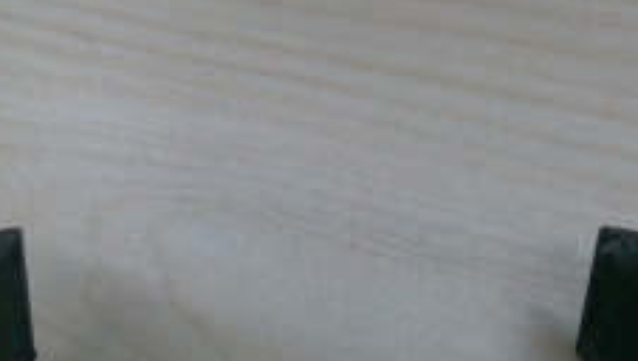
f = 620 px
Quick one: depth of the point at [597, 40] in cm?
13.9 cm

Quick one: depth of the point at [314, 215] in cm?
11.4 cm

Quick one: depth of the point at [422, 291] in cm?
10.7 cm

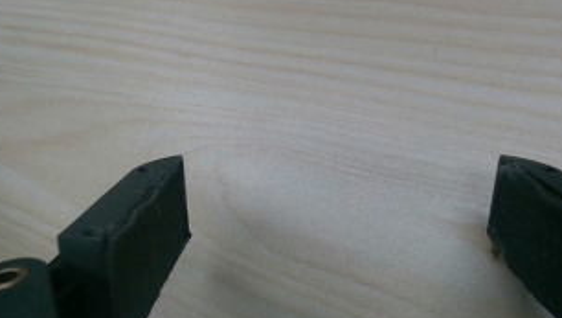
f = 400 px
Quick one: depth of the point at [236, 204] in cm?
11.9 cm

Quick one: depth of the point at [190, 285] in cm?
10.9 cm

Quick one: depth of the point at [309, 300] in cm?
10.1 cm

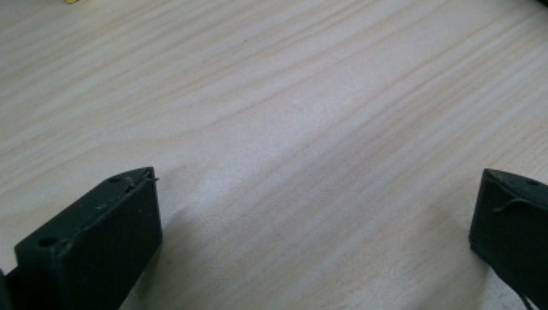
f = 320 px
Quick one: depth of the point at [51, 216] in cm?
10.2 cm

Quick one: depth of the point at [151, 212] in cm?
8.0 cm

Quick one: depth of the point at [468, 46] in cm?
12.7 cm

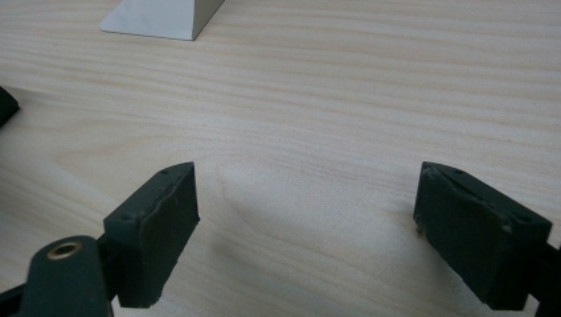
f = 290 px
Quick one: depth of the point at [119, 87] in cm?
16.4 cm

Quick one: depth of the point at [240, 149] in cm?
12.9 cm

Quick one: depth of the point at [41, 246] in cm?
11.7 cm

